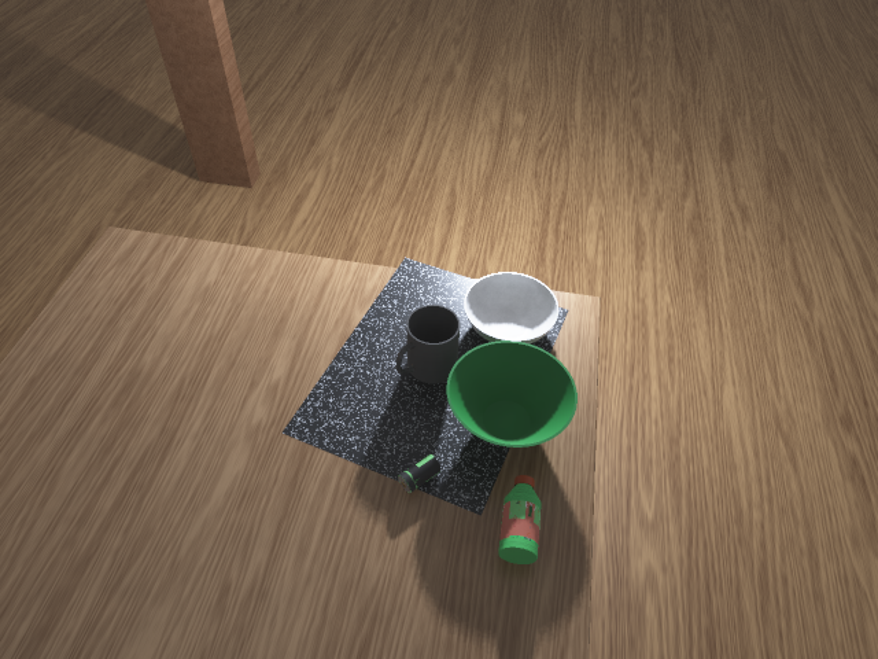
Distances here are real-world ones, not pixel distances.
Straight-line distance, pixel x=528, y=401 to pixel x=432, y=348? 19.0 cm
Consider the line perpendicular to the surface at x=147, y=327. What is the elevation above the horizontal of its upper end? 90°
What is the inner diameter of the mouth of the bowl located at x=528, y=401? 19.9 cm
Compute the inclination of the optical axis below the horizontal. 49°
